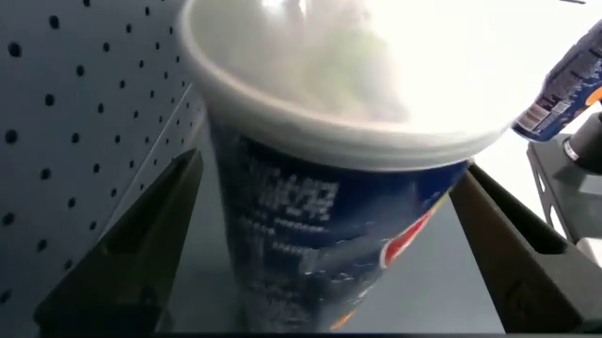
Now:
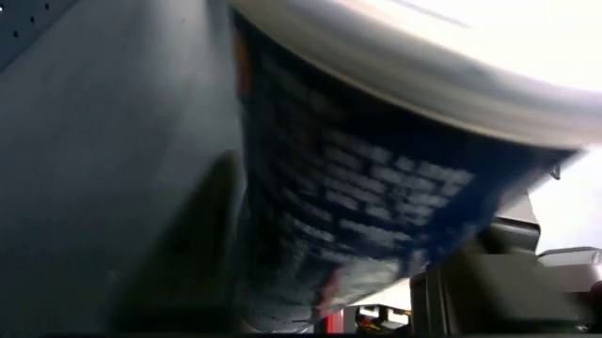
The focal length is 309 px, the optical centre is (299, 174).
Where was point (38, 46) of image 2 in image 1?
[191, 144]
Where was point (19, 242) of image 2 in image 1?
out of view
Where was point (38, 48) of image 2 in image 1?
[191, 145]
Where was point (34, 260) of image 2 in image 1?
out of view
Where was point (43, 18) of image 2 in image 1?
[194, 117]
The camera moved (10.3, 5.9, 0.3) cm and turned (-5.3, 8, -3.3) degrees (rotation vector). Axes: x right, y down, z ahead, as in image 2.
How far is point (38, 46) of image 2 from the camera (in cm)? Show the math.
Same point in image 1: (191, 144)
Lens distortion: small
With the camera's turn undone = (191, 144) rotated by (5.3, -8, 3.3) degrees = (141, 104)
Parallax in x = 141 - 38 = 103 px
Pixels from centre = 141 - 299 = -158 px
Depth = (focal length × move right - pixels from centre × move ahead) / parallax = (309 × 10.3 - (-158) × 0.3) / 103 = (3182.7 - (-47.4)) / 103 = 3230.1 / 103 = 31.4 cm
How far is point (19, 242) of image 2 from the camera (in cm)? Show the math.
Same point in image 1: out of view, so can't triangulate
Depth ≈ 20.5 cm
